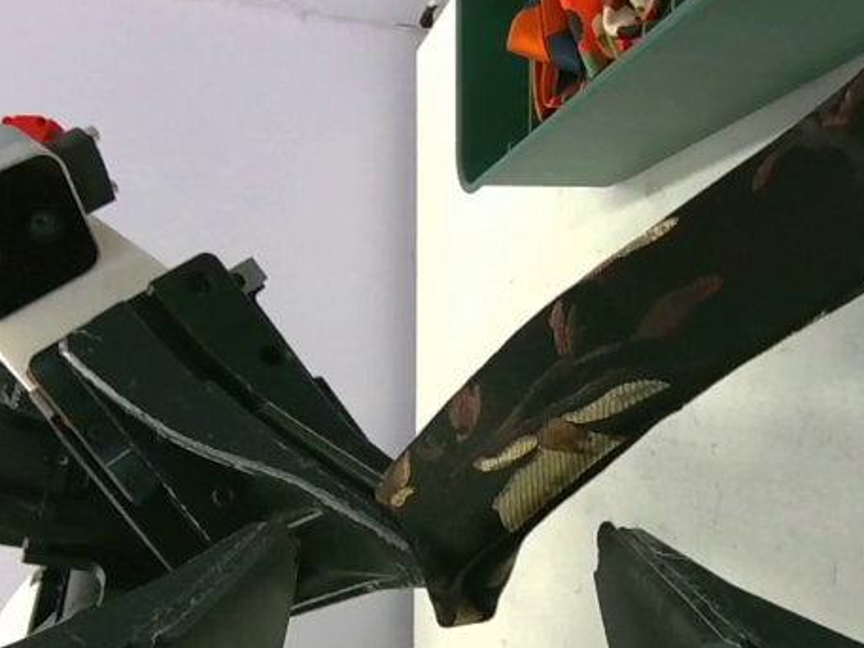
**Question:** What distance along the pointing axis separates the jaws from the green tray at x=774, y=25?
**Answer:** Approximately 0.145 metres.

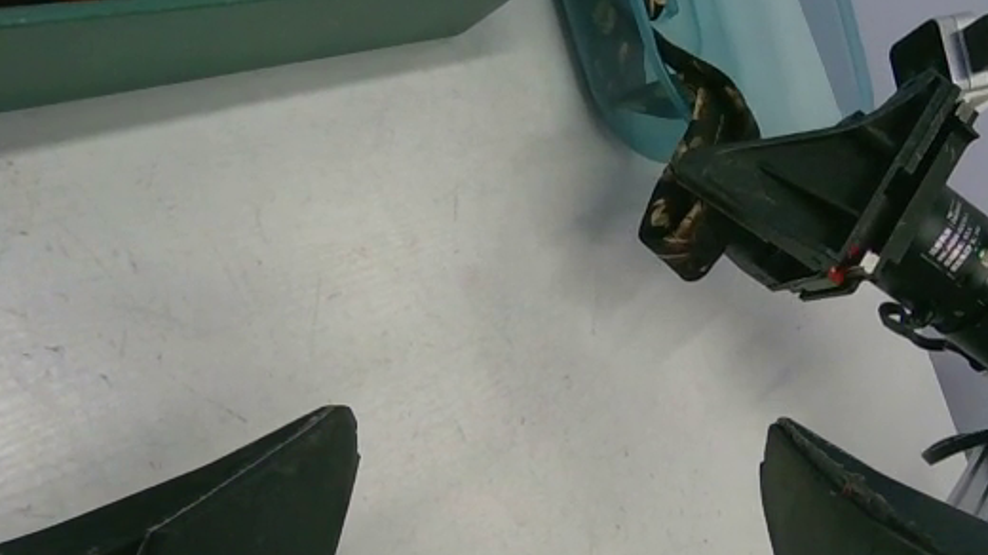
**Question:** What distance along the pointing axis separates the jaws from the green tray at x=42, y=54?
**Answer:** Approximately 0.110 metres.

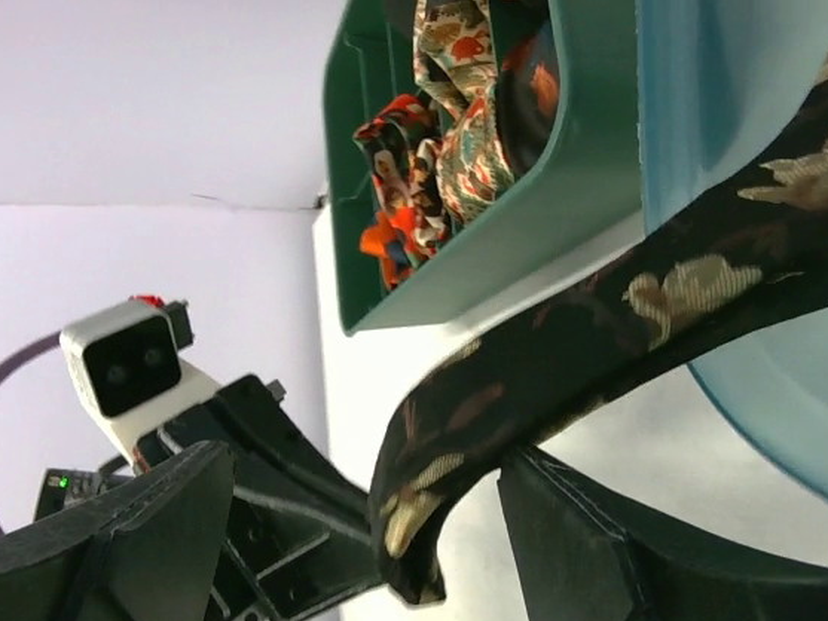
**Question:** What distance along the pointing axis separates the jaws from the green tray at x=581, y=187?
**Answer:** Approximately 0.112 metres.

